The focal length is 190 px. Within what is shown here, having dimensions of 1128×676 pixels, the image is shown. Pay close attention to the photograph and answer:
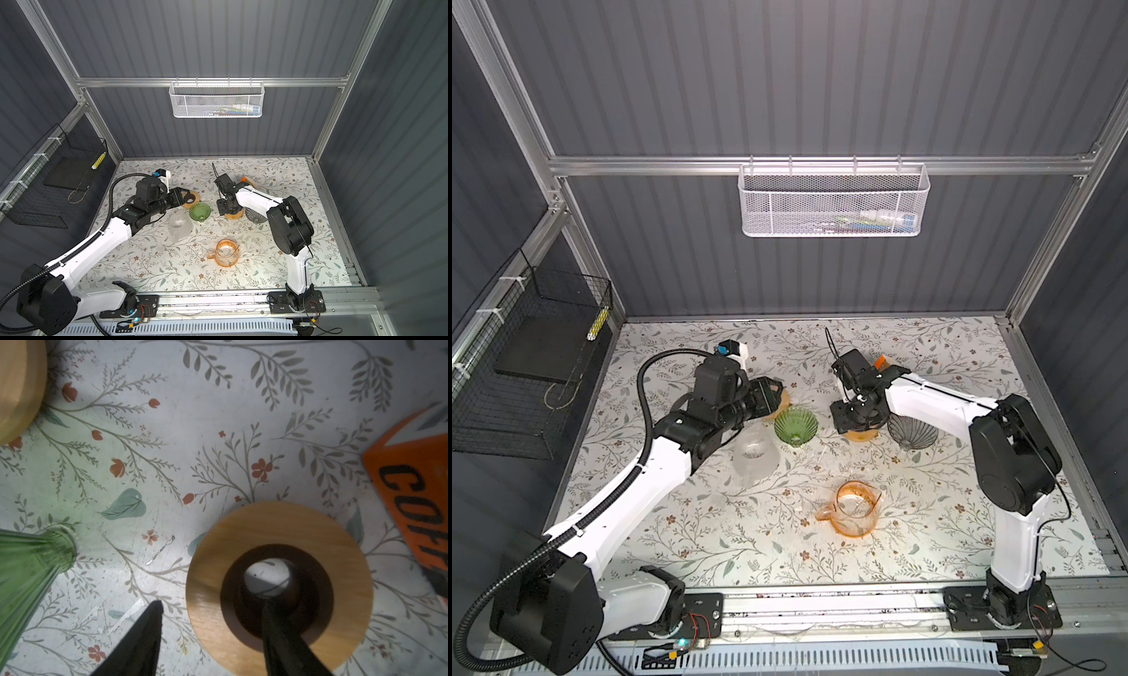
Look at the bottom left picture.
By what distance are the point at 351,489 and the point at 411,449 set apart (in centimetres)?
3.7

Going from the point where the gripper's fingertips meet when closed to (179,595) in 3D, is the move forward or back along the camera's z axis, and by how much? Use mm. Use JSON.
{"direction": "forward", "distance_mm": 41}

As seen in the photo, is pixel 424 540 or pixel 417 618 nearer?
pixel 424 540

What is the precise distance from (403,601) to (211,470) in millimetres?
149

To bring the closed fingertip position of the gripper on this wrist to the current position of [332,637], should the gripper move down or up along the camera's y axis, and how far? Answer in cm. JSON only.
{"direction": "down", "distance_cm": 1.9}

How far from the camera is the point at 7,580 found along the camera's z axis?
0.238 feet

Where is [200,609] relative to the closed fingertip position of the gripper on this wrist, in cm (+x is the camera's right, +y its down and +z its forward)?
(-0.7, 0.7, 1.5)

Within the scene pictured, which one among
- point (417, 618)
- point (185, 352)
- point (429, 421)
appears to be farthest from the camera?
point (417, 618)

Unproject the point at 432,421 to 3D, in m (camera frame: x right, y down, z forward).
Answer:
(0.093, -0.036, 0.090)

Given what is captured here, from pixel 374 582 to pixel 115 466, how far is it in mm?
187

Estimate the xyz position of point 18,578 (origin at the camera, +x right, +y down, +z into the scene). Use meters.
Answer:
(-0.091, 0.029, 0.078)

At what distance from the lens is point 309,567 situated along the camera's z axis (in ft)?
0.344

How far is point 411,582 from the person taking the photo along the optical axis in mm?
130

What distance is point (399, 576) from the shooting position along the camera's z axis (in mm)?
130

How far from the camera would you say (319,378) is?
0.114 meters

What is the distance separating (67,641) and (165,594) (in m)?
0.092

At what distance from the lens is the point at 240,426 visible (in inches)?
4.67

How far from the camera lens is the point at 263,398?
0.380 feet

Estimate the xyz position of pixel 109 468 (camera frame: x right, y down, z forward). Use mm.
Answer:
(-79, -26, 124)

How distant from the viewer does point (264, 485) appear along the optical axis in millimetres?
124

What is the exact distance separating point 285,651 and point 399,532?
0.109m

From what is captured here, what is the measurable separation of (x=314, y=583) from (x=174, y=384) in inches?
5.43

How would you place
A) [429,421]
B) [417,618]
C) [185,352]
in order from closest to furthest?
[429,421], [185,352], [417,618]

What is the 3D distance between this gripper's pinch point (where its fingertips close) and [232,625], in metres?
0.025

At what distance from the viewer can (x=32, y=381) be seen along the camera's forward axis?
0.097m

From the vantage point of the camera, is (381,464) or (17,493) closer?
(381,464)

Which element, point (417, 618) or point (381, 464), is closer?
point (381, 464)
